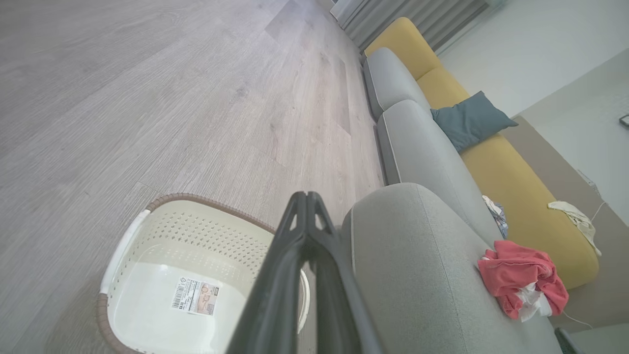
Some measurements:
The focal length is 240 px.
Does point (385,31) appear closer to the camera than point (102,190) in this picture?
No
whether point (191,213) is farther from the viewer than point (576,135)
No
How far away does point (352,185) sit from the point where this was shot?
1.14 metres
From the viewpoint of this shot, is point (458,103) under 3 metres away?
Yes
what is distance of point (445,26) to the camera
3.29 metres
how far apart point (102,190) and point (576,135)
2.86 metres
